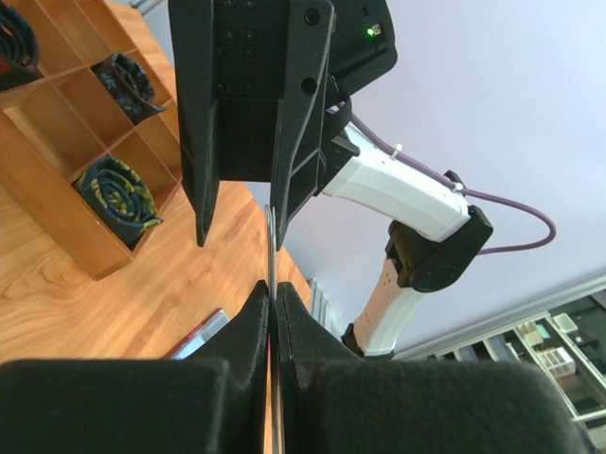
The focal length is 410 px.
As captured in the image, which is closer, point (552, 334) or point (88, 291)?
point (88, 291)

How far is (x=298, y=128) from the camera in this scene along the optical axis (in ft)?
0.624

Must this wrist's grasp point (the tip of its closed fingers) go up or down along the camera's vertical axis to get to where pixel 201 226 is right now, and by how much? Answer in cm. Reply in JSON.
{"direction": "up", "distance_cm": 2.0}

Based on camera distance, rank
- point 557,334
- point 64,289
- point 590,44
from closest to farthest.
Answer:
point 64,289 → point 590,44 → point 557,334

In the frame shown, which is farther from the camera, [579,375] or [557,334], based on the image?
[557,334]

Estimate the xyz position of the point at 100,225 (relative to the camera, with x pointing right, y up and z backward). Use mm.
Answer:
(-177, 1, -346)

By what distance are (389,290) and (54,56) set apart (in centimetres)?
49.5

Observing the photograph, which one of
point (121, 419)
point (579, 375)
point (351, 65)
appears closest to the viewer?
point (121, 419)

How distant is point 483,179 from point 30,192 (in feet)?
2.791

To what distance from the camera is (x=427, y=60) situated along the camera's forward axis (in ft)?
2.713

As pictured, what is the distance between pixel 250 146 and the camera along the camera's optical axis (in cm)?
23.2

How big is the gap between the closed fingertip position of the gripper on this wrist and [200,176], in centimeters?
6.6

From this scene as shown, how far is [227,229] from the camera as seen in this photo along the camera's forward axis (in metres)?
0.704

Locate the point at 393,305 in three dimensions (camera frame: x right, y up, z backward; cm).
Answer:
(12.3, -10.8, -56.8)

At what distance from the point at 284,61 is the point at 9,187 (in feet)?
0.902

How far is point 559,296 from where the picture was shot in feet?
3.244

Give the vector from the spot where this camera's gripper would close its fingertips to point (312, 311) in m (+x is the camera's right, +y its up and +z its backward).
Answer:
(0.030, -0.168, -0.765)

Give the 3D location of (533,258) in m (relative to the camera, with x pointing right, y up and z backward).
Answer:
(0.532, -0.073, -0.975)

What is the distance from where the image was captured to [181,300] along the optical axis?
0.489m

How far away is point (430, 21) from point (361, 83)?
60.1 cm

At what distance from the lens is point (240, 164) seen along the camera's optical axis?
237 mm

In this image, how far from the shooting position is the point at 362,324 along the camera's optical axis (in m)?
0.653

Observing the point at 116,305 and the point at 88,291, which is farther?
the point at 116,305

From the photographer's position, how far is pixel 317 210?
3.171 feet

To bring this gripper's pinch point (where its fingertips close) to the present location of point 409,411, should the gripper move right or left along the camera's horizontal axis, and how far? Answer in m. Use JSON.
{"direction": "right", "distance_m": 0.018}

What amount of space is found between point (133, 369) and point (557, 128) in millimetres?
1004

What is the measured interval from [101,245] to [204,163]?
222 millimetres
